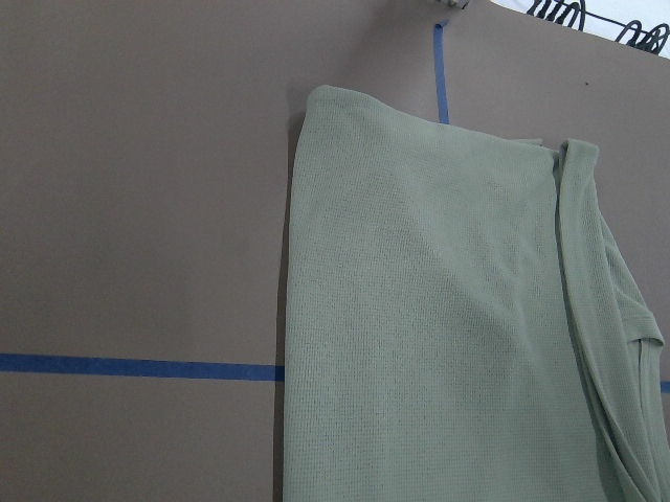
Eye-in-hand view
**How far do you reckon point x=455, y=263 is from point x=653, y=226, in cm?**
24.4 cm

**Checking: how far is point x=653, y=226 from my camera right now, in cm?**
48.6 cm

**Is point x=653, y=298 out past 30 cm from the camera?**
Yes

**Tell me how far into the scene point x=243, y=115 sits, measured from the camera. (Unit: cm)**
37.8 cm

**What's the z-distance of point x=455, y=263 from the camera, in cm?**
39.1 cm

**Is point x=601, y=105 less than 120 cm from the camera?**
Yes

